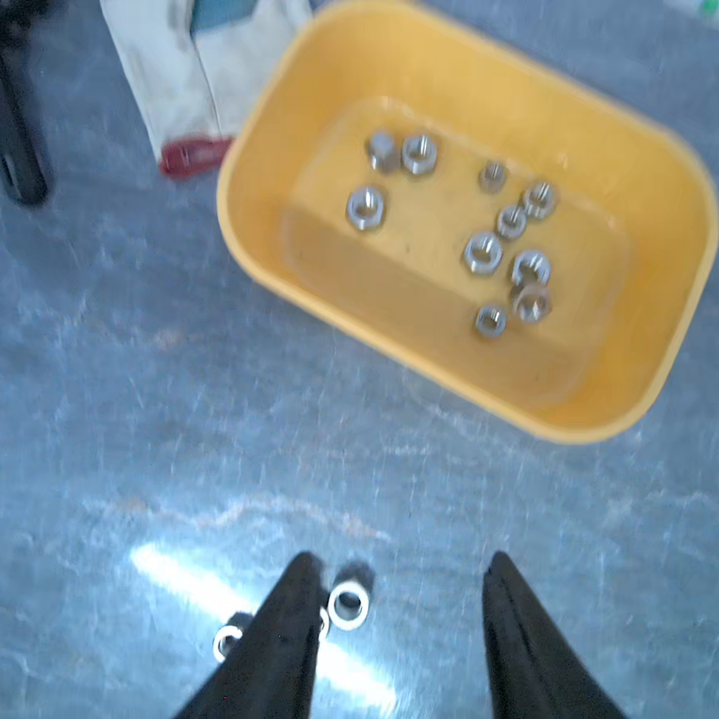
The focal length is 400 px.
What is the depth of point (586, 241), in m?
0.272
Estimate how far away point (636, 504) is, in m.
0.256
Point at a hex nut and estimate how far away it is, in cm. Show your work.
Location: (485, 250)
Opposite edges: (473, 273), (493, 233)
Size in pixels = √((493 - 473)² + (273 - 233)²) = 45 px
Physical size ≈ 2.9 cm
Depth = focal length · physical size / size in pixels = 400 · 2.9 / 45 = 25.8 cm
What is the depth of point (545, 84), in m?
0.223
